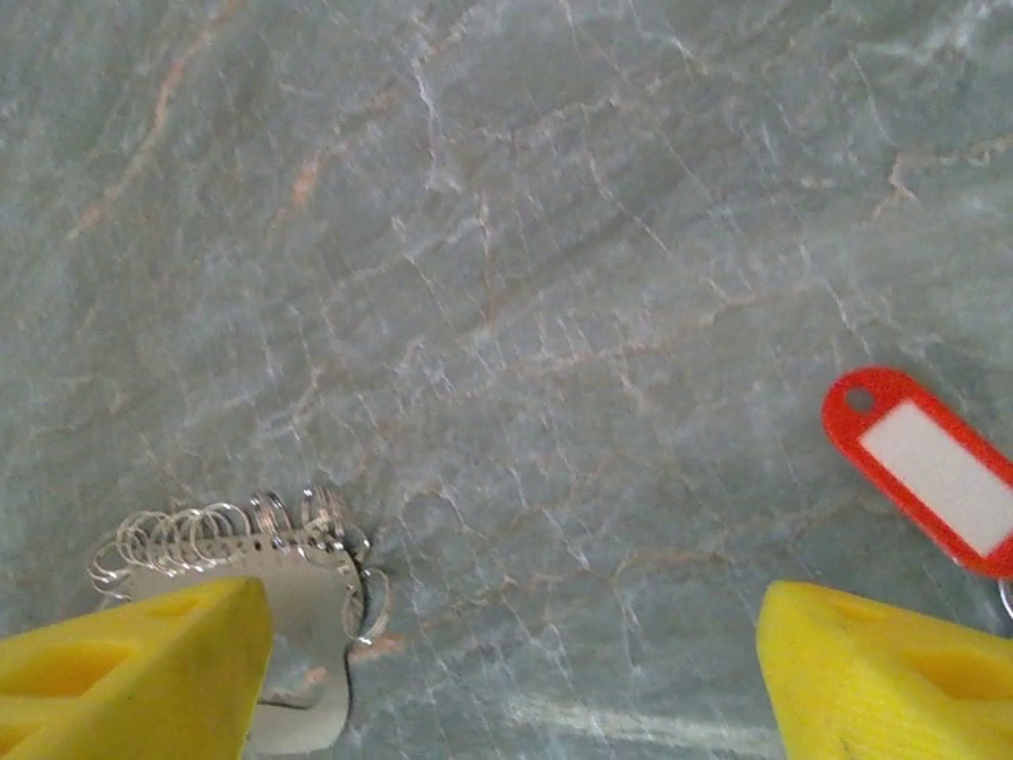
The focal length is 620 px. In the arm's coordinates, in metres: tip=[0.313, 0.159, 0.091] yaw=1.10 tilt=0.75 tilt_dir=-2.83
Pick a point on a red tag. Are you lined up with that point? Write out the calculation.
Red tag: pixel (926, 472)
Spot straight below the gripper: (676, 526)
Offset right in the image ≈ 0.053 m
Offset up in the image ≈ 0.017 m
Image right, in the arm's axes = (cos(yaw), sin(yaw)) = (cos(1.10), sin(1.10)) = (0.454, 0.891)
Image up, in the arm's axes = (-sin(yaw), cos(yaw)) = (-0.891, 0.454)
Move = offset right × image right + offset up × image up = 0.053 × (0.454, 0.891) + 0.017 × (-0.891, 0.454) = (0.009, 0.055) m
Goal = tip + move = (0.313, 0.159) + (0.009, 0.055) = (0.322, 0.214) m
Distance to move = √(0.009² + 0.055²) = 0.056 m
Lined up (within 0.02 m)? 0.056 ≥ 0.02, so no
